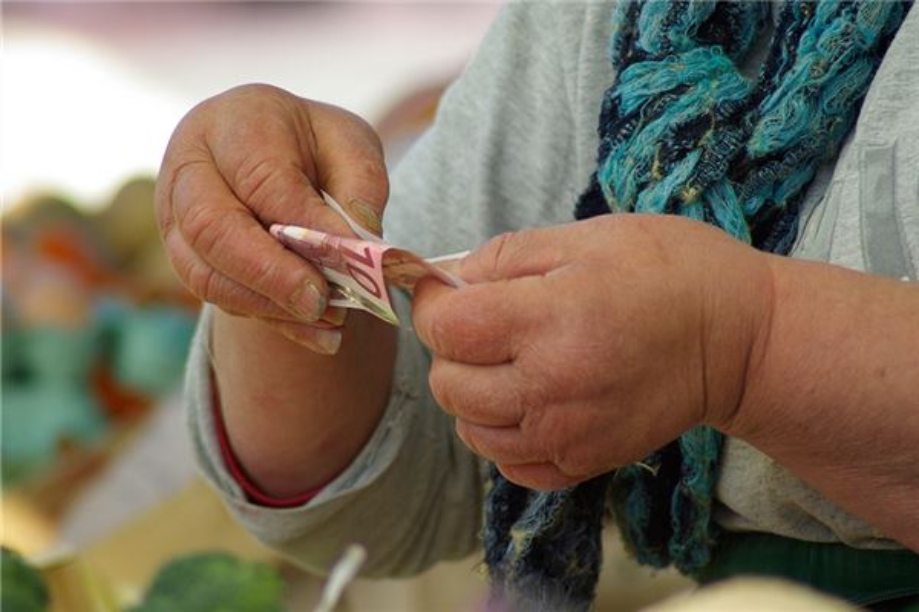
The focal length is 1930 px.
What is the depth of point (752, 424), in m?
0.659
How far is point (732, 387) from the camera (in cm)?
64.4
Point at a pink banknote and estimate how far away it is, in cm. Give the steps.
Position in the image: (363, 268)
Endpoints: (271, 233), (463, 283)
Size in pixels = sqrt((463 - 271)**2 + (283 - 233)**2) = 198 px
Actual size ~ 6.8 cm
Depth = focal length * actual size / size in pixels = 1930 * 6.8 / 198 = 66.3 cm
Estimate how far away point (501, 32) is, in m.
0.855
